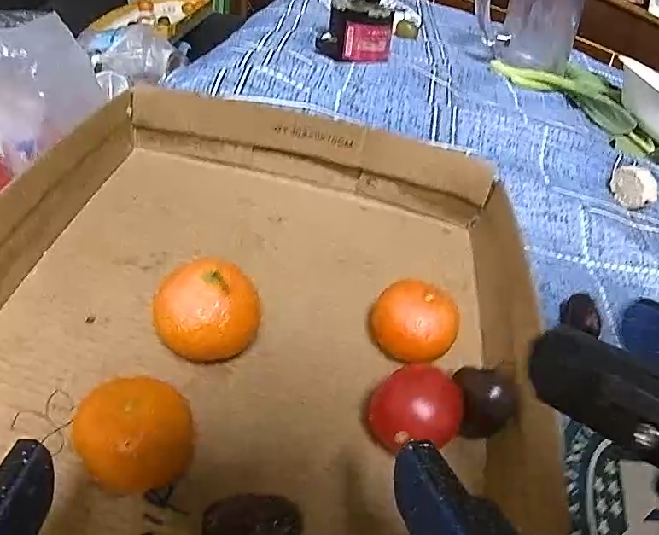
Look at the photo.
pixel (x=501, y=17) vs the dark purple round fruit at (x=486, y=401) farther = Pixel (x=501, y=17).
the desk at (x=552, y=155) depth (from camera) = 36.9 cm.
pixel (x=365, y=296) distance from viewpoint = 22.5 cm.
